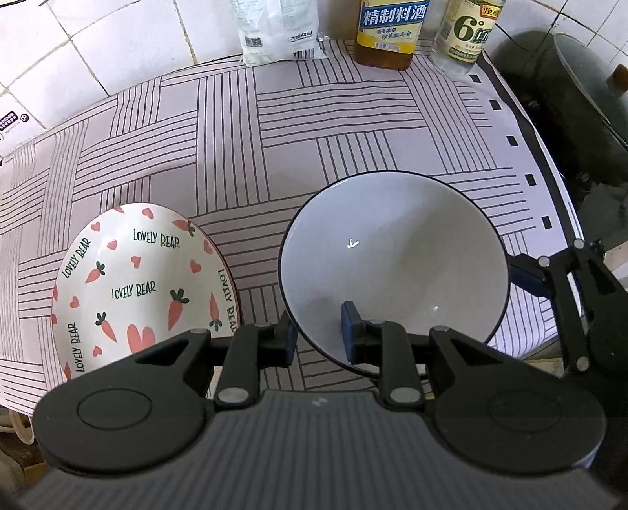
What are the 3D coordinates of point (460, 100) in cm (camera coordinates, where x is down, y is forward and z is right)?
(-18.4, 31.3, 18.8)

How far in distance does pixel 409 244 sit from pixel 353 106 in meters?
0.207

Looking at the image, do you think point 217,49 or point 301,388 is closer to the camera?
point 301,388

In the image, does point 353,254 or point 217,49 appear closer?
point 353,254

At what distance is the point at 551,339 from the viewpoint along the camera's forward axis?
234 mm

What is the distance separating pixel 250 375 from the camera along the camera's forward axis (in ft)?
0.225

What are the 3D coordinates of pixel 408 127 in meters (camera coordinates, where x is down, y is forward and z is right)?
(-0.127, 0.295, 0.103)

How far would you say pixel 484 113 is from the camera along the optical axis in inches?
12.17

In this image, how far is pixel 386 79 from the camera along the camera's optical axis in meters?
0.317

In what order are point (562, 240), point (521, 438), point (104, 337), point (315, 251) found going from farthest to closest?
point (562, 240) > point (104, 337) > point (315, 251) > point (521, 438)

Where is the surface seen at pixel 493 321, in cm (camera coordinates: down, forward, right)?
(3.8, 11.9, 8.6)

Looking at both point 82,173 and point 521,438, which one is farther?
point 82,173

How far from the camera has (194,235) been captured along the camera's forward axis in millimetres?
213

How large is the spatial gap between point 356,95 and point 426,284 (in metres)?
0.244

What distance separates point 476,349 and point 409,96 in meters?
0.321

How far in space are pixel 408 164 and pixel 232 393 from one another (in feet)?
0.902

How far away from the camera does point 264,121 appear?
296 mm

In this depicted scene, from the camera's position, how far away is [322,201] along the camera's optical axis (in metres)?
0.152

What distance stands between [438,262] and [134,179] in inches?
12.16

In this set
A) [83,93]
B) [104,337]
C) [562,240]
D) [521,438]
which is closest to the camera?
[521,438]

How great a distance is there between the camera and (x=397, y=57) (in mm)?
300

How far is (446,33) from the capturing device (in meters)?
0.274

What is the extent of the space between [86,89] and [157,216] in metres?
0.305
